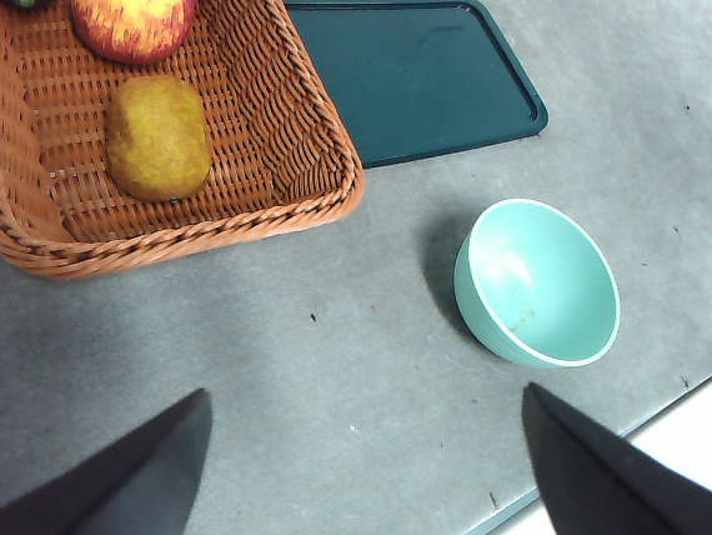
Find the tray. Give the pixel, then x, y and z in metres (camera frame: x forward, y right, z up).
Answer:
[416,78], at (0.489, 0.052, 0.163)

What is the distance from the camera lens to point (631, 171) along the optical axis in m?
0.559

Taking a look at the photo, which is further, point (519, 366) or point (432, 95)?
point (432, 95)

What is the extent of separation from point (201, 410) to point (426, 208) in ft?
1.112

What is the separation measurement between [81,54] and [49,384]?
207mm

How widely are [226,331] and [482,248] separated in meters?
0.206

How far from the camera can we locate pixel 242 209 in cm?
36.3

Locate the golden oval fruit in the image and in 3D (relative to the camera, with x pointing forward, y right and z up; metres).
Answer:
(156, 138), at (0.304, -0.105, 0.069)

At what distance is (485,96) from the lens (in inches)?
20.25

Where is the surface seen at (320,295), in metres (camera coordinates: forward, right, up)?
(0.367, -0.023, -0.018)

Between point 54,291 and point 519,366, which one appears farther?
point 519,366

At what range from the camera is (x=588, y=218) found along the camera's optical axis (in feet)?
1.658

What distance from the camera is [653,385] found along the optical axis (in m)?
0.450

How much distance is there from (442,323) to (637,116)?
37.8 centimetres

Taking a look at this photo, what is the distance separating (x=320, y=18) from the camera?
0.473 metres

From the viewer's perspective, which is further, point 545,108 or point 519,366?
point 545,108

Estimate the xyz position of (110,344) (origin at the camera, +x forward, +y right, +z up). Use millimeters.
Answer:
(306, -130, -41)

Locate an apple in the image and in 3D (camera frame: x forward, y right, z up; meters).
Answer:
[131,8], at (0.322, -0.125, 0.145)

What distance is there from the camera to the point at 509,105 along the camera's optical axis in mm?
522

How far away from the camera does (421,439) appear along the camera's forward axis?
353 millimetres
